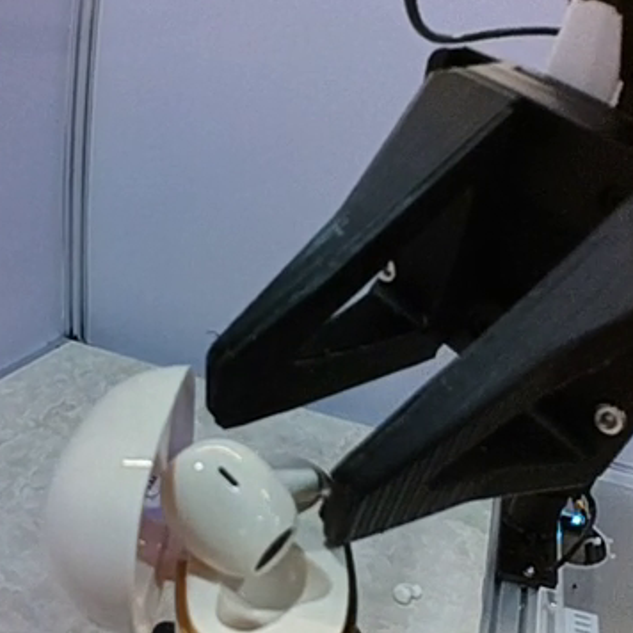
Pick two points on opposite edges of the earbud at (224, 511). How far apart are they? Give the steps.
Actual span ≈ 1.5 cm
Opposite edges: (188, 548), (269, 467)
Span in pixels = √((269 - 188)² + (548 - 467)²) = 115 px
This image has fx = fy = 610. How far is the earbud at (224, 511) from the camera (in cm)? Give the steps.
Depth = focal length · actual span / span in pixels = 610 · 1.5 / 115 = 8.0 cm
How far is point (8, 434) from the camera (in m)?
0.721
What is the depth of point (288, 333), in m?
0.090
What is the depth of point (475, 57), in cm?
12.3
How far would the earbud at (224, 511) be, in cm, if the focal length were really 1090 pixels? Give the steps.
Depth = focal length · actual span / span in pixels = 1090 · 1.5 / 115 = 14.2 cm
